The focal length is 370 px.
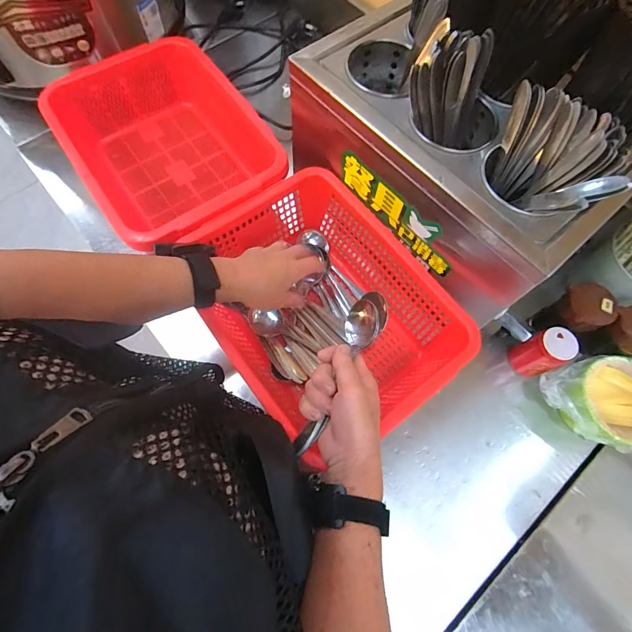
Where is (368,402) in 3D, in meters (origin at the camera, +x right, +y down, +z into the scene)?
(0.050, 0.082, 0.355)

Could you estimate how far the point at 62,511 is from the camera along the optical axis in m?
0.144

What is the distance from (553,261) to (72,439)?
1.358ft

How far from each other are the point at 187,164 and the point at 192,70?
0.490 feet

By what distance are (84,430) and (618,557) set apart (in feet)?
2.039

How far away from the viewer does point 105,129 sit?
637mm

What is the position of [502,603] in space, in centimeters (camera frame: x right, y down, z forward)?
(22.1, 34.0, 44.2)

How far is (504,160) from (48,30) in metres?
0.686

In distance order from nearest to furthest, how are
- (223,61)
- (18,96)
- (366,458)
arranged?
(366,458) < (18,96) < (223,61)

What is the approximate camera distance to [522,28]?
370 mm

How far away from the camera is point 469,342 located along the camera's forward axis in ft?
1.479

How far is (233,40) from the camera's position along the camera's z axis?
79.3 centimetres

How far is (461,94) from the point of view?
0.442m

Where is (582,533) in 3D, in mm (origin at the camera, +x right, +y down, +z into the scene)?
(338, 276, 475)

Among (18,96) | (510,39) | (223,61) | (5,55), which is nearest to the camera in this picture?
(510,39)

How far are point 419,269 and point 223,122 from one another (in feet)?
1.380

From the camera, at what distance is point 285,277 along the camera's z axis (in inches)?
17.63

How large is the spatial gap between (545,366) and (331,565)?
0.375 metres

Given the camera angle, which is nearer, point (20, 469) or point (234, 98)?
point (20, 469)

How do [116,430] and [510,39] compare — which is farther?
[510,39]

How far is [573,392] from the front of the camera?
474 millimetres

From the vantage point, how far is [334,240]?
0.590m

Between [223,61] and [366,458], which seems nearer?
[366,458]
